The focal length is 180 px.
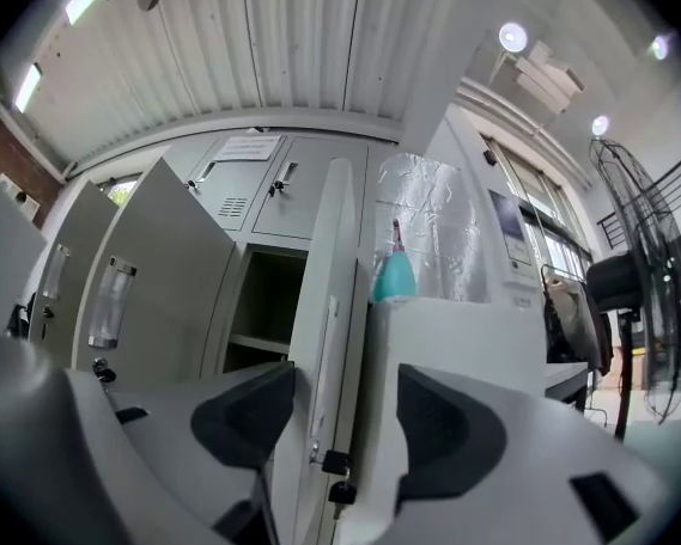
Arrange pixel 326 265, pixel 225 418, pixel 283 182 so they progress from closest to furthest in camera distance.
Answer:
1. pixel 225 418
2. pixel 326 265
3. pixel 283 182

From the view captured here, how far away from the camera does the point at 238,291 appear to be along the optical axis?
36.3 centimetres

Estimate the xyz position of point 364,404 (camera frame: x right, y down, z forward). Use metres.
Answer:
(0.042, 0.236, 0.277)

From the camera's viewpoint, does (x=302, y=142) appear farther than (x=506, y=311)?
Yes

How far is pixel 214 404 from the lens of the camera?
4.0 centimetres

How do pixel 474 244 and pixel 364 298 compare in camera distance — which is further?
pixel 474 244

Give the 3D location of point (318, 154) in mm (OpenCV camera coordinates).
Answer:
(-68, -371, 511)

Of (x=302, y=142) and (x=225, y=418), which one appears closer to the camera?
(x=225, y=418)

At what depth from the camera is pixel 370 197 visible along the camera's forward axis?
18.15 inches

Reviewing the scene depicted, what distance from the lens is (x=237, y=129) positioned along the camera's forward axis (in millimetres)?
1214

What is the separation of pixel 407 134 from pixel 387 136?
17.0 centimetres

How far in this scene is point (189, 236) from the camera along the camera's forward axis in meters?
0.248

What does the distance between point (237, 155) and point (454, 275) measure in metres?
0.777

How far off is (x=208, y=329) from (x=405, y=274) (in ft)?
1.430

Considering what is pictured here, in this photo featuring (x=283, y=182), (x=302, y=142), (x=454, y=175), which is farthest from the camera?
(x=454, y=175)

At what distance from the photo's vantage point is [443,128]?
1540 mm

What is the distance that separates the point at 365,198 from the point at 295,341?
43.7 centimetres

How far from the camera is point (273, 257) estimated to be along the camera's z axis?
1.372 ft

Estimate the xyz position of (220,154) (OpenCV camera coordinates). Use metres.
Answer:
(-0.410, -0.406, 0.494)

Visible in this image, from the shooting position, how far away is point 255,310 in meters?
0.459

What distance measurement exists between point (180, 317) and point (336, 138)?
2.234 ft

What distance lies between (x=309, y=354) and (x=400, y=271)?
331 mm

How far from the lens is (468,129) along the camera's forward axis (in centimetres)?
164.8
